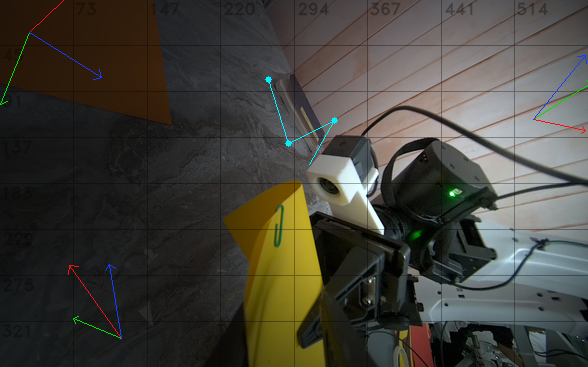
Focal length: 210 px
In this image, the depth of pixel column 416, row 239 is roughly 0.221 m.
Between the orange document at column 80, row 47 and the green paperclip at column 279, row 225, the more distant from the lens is the orange document.
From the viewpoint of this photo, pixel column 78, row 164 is 0.181 m away.
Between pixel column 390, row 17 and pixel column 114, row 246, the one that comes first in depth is pixel column 114, row 246.
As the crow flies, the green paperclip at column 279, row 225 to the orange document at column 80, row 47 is 0.274 m.
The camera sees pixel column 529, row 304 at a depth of 0.304 m.
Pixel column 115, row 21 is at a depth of 0.240 m.
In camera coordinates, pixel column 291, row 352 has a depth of 0.106 m.
